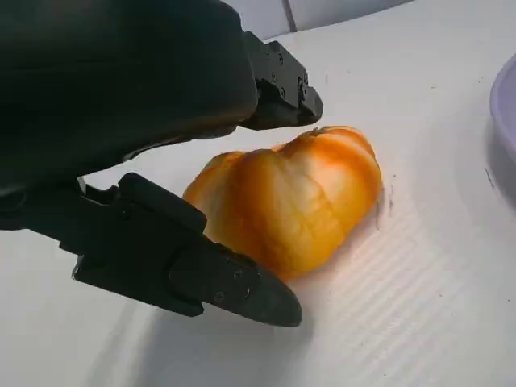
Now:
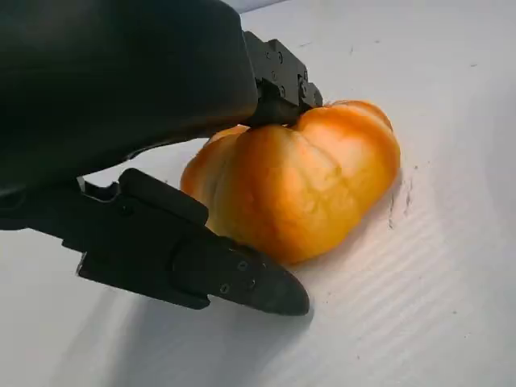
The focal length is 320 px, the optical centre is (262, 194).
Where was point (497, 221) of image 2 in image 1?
[467, 231]
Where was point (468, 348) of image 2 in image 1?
[453, 348]
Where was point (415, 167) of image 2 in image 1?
[391, 187]
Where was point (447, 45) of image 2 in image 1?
[409, 78]
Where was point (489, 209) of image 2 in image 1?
[460, 220]
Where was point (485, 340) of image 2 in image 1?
[467, 339]
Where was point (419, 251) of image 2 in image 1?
[402, 263]
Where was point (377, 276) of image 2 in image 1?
[366, 289]
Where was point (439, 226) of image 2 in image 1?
[417, 239]
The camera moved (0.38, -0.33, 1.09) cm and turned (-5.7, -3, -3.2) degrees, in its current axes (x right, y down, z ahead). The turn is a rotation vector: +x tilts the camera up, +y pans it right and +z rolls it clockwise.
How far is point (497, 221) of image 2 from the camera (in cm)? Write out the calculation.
In image 1: (467, 231)
Lens distortion: small
With the camera's turn undone = (467, 231) rotated by (5.7, 3, 3.2) degrees = (488, 212)
Parallax in x = 488 - 497 = -9 px, too small to triangulate
Estimated depth ≈ 13.3 cm
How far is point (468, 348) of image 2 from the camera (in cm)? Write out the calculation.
In image 1: (453, 348)
Lens distortion: small
With the camera's turn undone = (453, 348) rotated by (5.7, 3, 3.2) degrees = (459, 325)
Parallax in y = 325 - 348 = -23 px
Pixels from centre = 325 - 194 = 131 px
Depth = (focal length · move down - pixels from centre · move ahead) / parallax = (320 · (-0.33) - 131 · 1.09) / (-23) = (-105.6 - 142.79) / (-23) = -248.39 / (-23) = 10.8 cm
